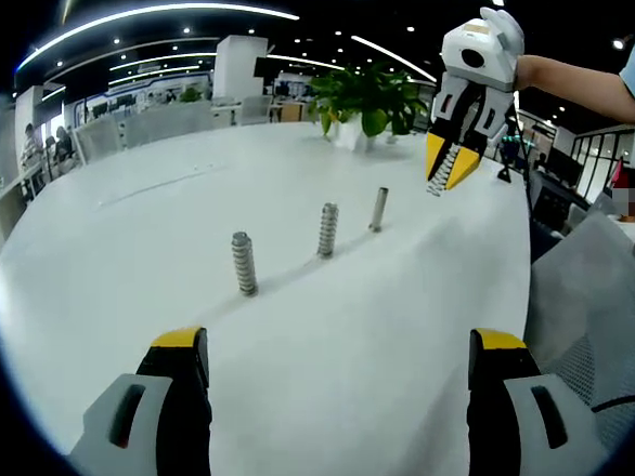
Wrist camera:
Checking: how far is point (207, 290) from my camera right now? [inches]
=> About 7.4 inches
Distance of point (312, 312) from the lens? [inches]
=> About 7.2 inches
What depth does the camera see point (237, 102) at? [inches]
=> About 109.7 inches
depth check: point (481, 291) vs point (232, 312), which is farther
=> Point (481, 291)
Looking at this photo, what's the depth of point (232, 299)? [inches]
=> About 7.3 inches
